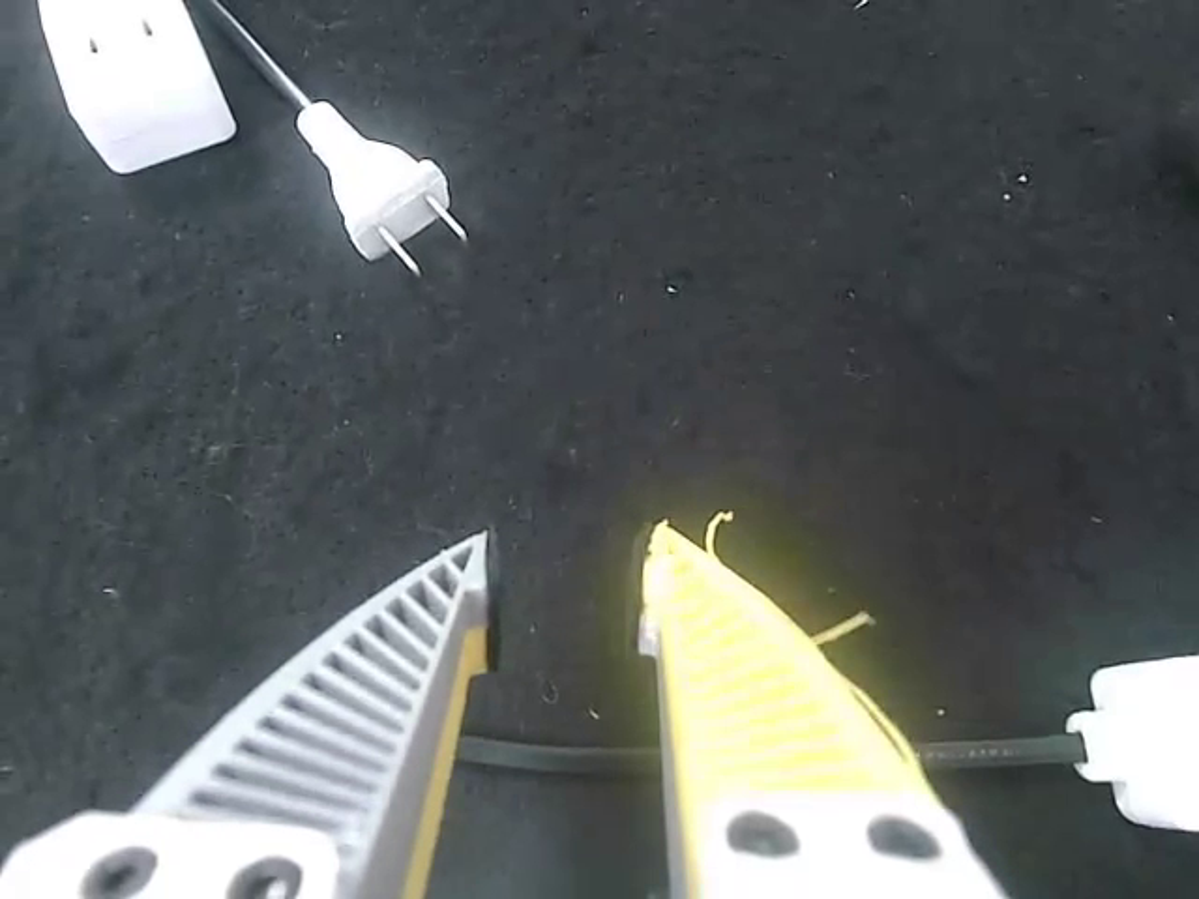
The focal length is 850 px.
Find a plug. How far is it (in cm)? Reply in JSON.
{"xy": [394, 195], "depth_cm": 19.0}
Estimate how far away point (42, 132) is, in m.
0.212
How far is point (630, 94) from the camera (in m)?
0.221
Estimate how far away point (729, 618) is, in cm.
9.8
